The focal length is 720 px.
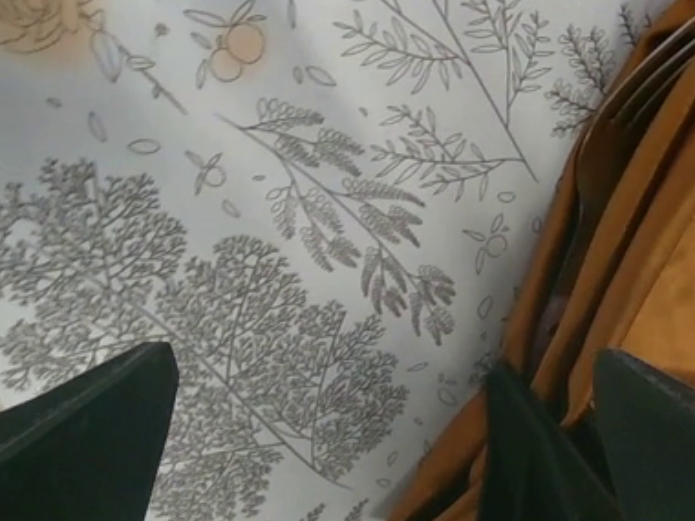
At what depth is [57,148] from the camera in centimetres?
18.4

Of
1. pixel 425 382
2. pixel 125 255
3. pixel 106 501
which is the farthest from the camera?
pixel 425 382

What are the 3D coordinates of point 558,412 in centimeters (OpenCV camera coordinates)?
(7.2, 5.2, 24.1)

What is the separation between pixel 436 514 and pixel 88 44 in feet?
0.65

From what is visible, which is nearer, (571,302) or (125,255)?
(125,255)

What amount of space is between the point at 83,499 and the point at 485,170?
6.18 inches

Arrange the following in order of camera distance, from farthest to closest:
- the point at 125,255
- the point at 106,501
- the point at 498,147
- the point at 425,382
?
the point at 425,382 > the point at 498,147 > the point at 125,255 > the point at 106,501

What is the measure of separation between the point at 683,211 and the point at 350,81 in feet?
0.34

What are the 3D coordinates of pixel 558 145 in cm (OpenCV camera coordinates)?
(6.8, -3.7, 22.9)

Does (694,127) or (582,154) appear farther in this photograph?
(582,154)

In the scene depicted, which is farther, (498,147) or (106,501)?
(498,147)

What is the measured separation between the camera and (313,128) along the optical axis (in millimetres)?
202

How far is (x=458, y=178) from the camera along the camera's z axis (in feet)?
0.73

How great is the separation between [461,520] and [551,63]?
164mm

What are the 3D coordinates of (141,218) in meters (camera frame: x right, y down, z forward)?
(-0.056, -0.011, 0.199)

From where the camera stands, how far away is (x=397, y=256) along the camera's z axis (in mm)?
230

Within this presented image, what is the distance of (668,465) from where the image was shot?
0.347 ft

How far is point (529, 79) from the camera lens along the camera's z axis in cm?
21.5

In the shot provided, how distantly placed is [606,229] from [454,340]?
67mm

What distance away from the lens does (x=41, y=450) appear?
9.5 cm

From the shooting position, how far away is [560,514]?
20.5 cm

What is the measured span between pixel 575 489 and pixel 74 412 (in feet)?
0.49

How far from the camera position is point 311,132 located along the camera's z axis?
0.20 meters
